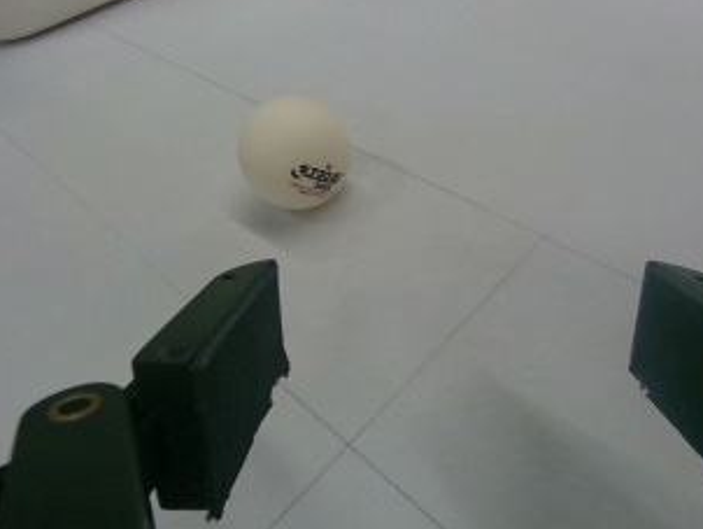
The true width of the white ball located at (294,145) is 3.6 centimetres.
